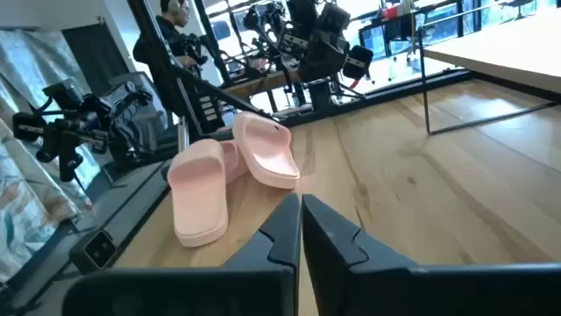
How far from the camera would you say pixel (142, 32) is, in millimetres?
701

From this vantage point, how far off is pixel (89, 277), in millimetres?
34

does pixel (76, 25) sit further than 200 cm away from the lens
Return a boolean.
true

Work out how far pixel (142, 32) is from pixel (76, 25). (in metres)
3.655

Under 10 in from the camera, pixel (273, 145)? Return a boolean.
false

